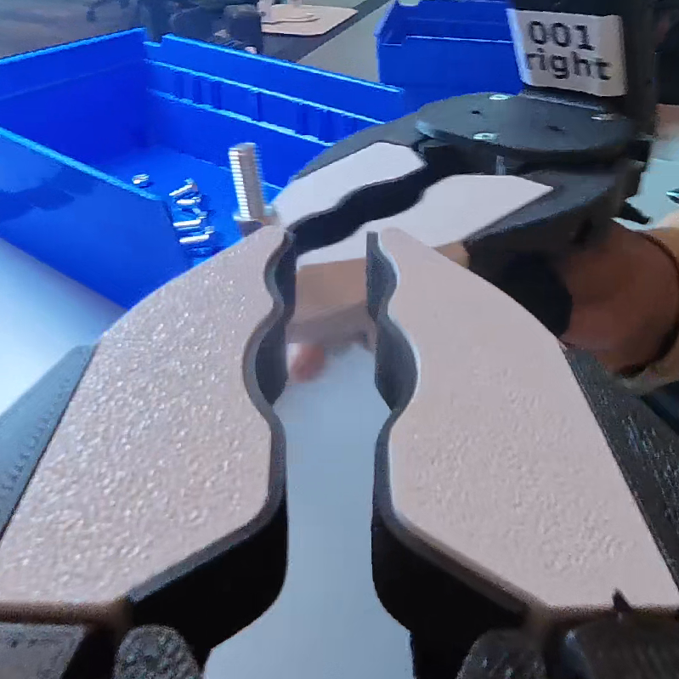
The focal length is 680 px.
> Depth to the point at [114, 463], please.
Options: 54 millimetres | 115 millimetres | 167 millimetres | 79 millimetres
79 millimetres
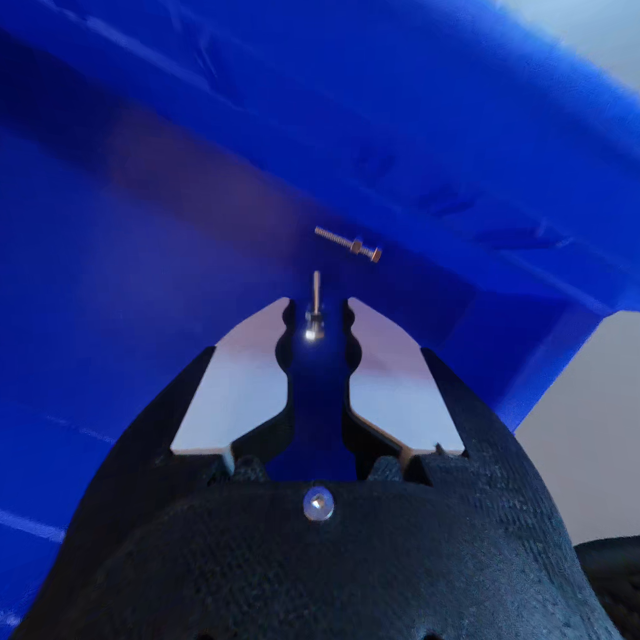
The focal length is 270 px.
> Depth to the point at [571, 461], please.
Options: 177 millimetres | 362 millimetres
177 millimetres
